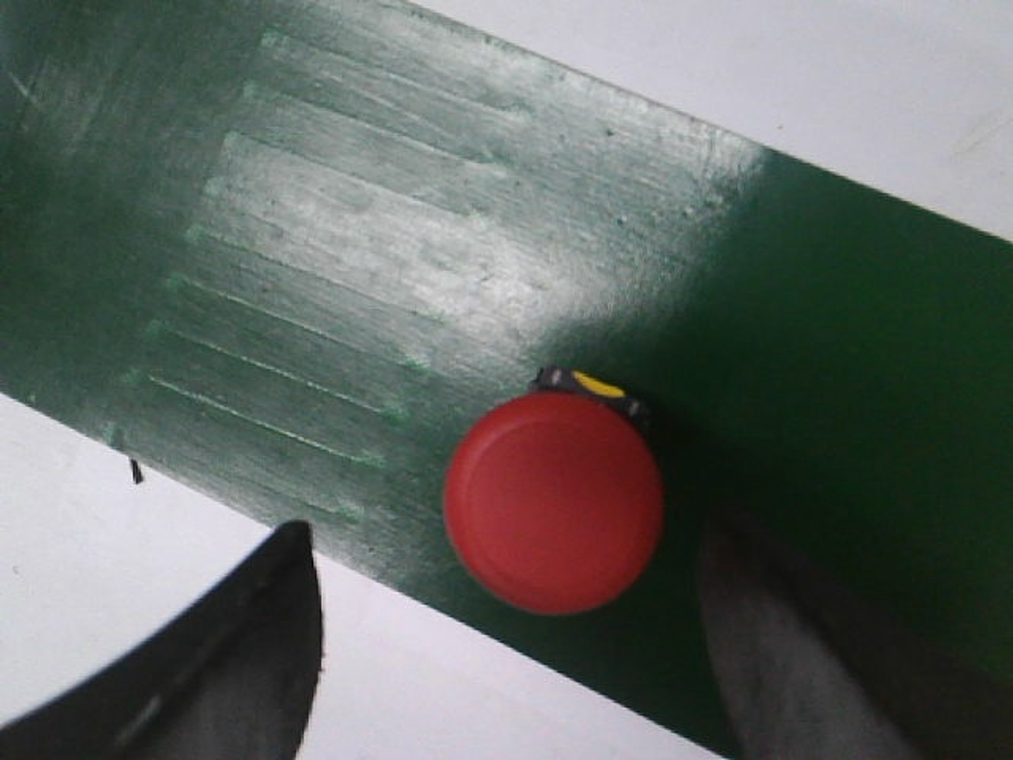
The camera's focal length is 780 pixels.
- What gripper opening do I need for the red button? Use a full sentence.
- The breadth of the red button is about 3.8 cm.
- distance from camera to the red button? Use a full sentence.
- In this image, the depth of the red button is roughly 13.5 cm.
